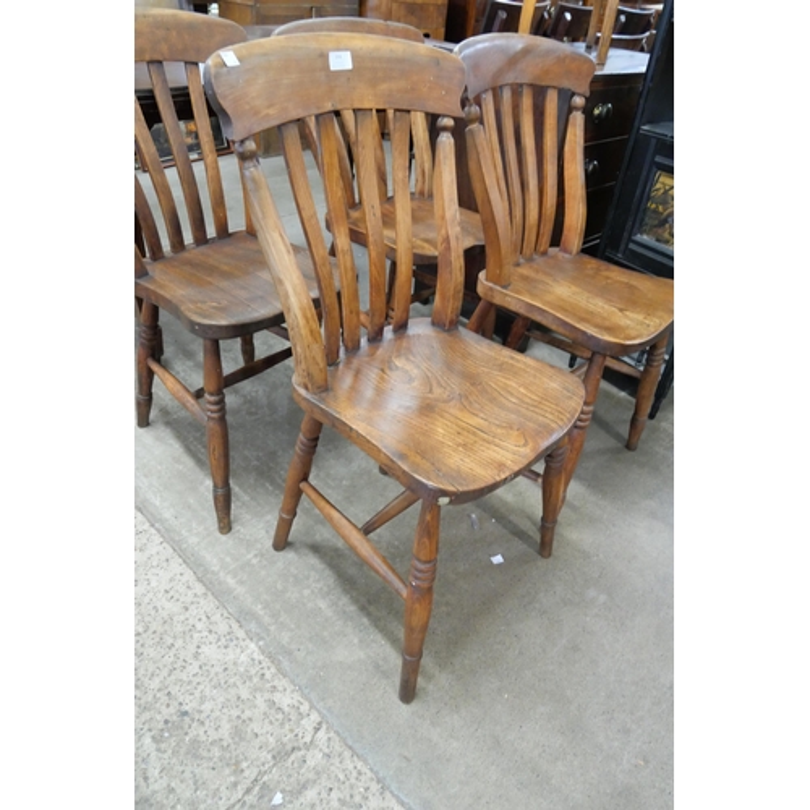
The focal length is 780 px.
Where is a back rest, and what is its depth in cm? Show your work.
Pixel: (319, 101)
Endpoints: (326, 33), (368, 341)
Span in pixels = √((368 - 326)² + (341 - 33)²) = 311 px
Actual span ≈ 43.8 cm
Depth = focal length × actual span / span in pixels = 780 × 43.8 / 311 = 109.9 cm
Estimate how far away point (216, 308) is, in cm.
128.9
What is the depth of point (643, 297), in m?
1.431
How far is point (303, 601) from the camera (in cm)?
134.7
